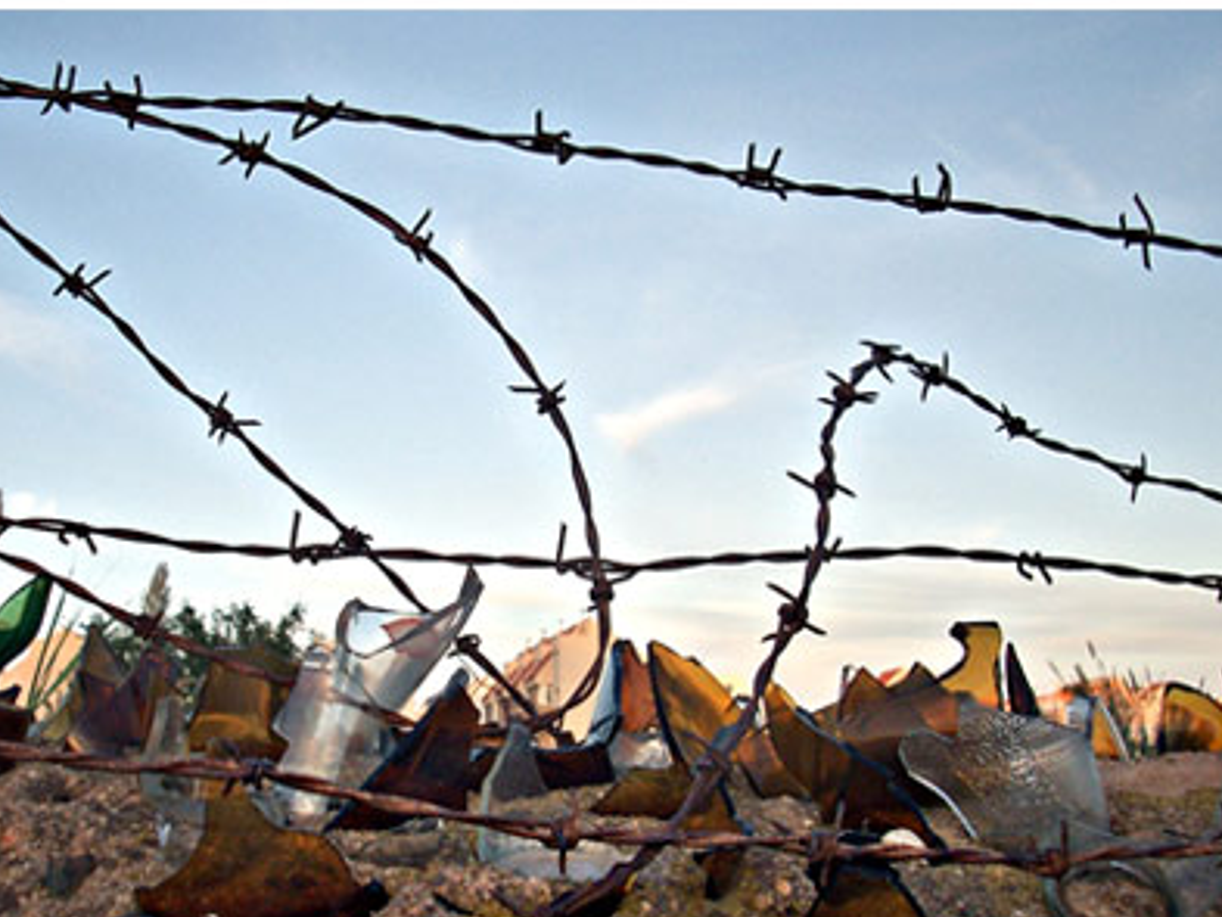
what is distance of the clear glass shard at (x=359, y=697) to the camera
a: 41.2 centimeters b: 26.3 centimeters c: 64.6 centimeters d: 101.2 centimeters
c
Judging from the image, how far is the clear glass shard at (x=359, y=697) from the broken glass shard at (x=1198, y=875)?
a: 32.2 centimeters b: 20.1 centimeters
a
From this vantage point, how far off is the broken glass shard at (x=1198, y=875)?
a: 31.7 centimeters b: 18.9 centimeters c: 53.1 centimeters
c
